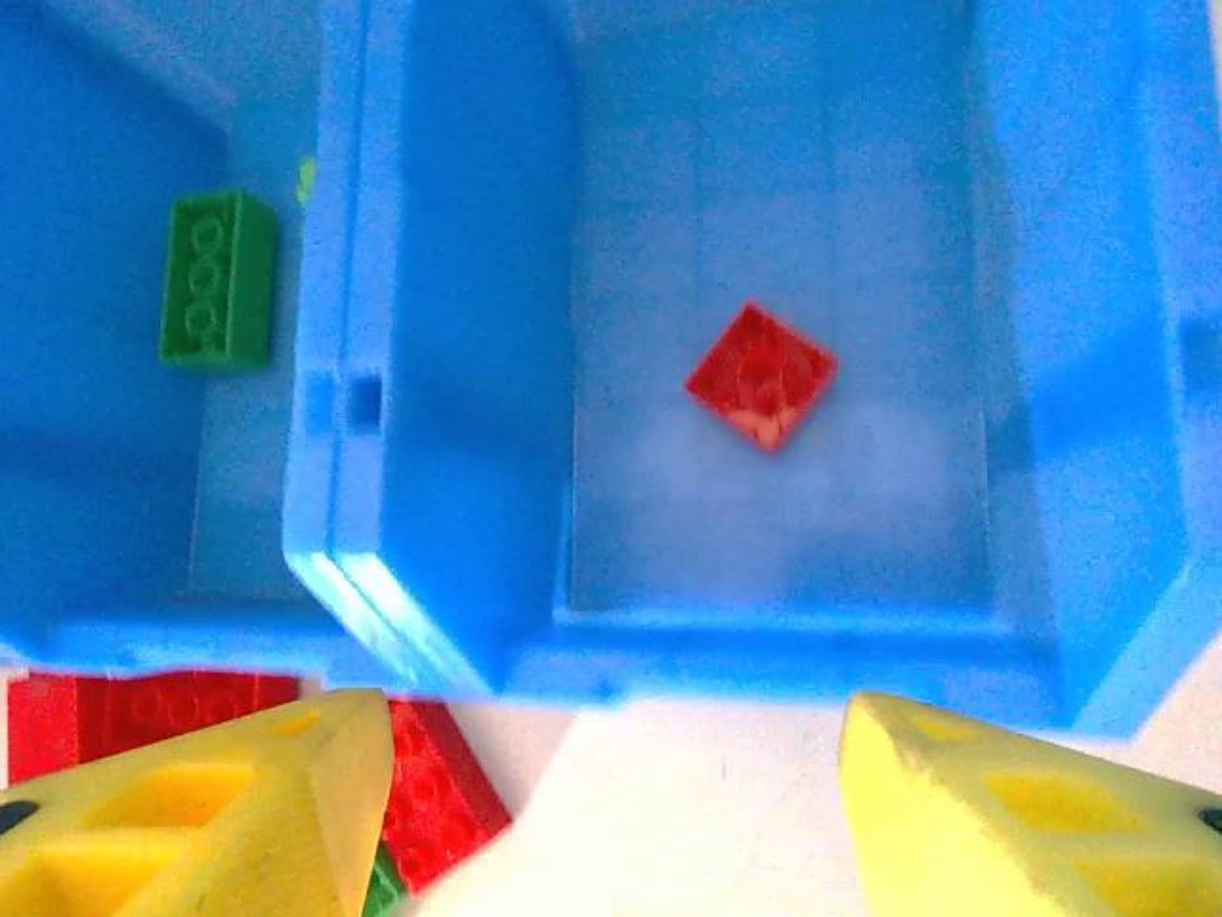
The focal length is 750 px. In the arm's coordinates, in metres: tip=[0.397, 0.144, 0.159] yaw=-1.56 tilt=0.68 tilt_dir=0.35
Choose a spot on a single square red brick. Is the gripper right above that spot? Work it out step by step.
Single square red brick: pixel (760, 375)
Where the gripper would land: (709, 660)
Error right in the picture ≈ 0.012 m
Error up in the picture ≈ 0.077 m
Picture right, in the arm's axes = (cos(yaw), sin(yaw)) = (cos(-1.56), sin(-1.56)) = (0.011, -1.000)
Picture up, in the arm's axes = (-sin(yaw), cos(yaw)) = (1.000, 0.011)
Move = error right × picture right + error up × picture up = 0.012 × (0.011, -1.000) + 0.077 × (1.000, 0.011) = (0.077, -0.011) m
Goal = tip + move = (0.397, 0.144) + (0.077, -0.011) = (0.474, 0.133) m
Distance to move = √(0.077² + (-0.011)²) = 0.078 m
Lined up (within 0.02 m)? 0.078 ≥ 0.02, so no
